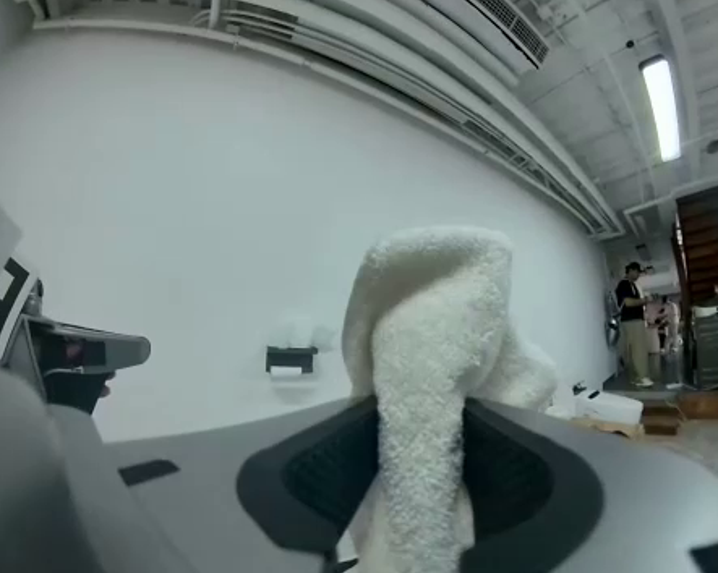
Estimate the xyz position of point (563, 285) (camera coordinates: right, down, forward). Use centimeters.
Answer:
(196.1, 0.4, 184.3)

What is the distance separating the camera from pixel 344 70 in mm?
1136

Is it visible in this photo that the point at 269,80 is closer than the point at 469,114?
Yes

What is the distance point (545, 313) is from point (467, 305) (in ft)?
7.02

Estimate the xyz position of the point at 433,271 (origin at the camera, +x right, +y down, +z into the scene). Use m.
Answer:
(0.033, -0.007, 0.105)

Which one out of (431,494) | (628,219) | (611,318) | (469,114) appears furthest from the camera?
(611,318)

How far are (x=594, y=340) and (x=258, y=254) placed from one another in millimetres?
3442

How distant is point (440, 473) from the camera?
0.272 ft

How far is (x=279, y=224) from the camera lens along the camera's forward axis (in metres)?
0.98

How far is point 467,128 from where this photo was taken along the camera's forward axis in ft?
4.77

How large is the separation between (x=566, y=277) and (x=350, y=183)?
7.546ft

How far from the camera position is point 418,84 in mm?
1169

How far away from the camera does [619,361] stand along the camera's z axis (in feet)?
7.93

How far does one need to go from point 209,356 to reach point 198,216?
19.92 inches

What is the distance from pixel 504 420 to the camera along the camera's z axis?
0.07 m

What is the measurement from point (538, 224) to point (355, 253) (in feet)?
6.04

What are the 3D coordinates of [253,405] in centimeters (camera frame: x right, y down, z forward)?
(-39.4, 42.4, 84.2)

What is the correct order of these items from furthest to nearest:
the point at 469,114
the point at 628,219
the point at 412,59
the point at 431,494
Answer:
the point at 628,219 → the point at 469,114 → the point at 412,59 → the point at 431,494

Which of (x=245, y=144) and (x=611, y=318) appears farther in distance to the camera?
(x=611, y=318)

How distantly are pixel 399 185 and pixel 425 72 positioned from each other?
2.137 feet

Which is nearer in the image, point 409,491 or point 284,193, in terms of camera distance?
point 409,491

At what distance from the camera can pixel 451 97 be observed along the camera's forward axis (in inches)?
47.63

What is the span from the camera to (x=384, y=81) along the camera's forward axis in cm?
120.6
